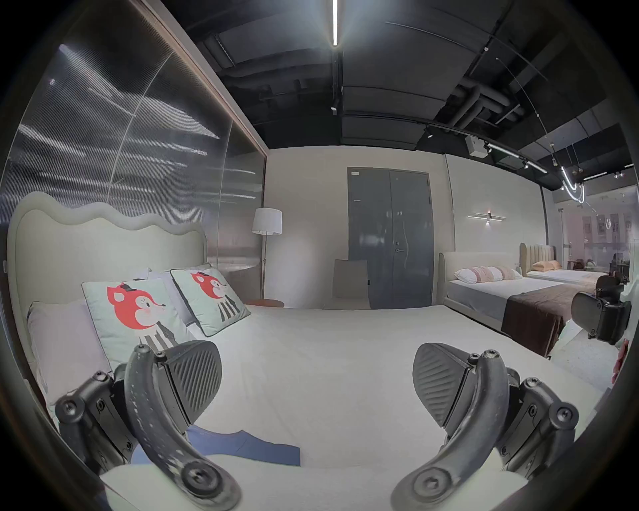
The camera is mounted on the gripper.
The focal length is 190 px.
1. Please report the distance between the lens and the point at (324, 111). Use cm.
291.2 cm
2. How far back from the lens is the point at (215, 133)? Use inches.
59.9 in
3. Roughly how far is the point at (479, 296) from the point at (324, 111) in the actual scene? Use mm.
3900 mm
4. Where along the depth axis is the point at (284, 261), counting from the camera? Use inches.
115.6 in
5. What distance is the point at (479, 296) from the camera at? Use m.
1.742 m
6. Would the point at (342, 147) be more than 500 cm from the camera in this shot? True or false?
false
